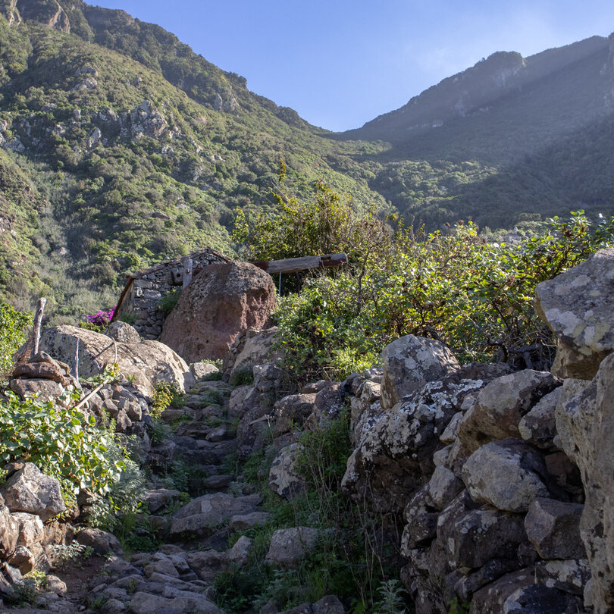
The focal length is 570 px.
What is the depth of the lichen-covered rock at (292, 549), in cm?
390.8
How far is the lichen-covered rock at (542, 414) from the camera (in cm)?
285.4
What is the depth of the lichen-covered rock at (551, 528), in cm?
234.6
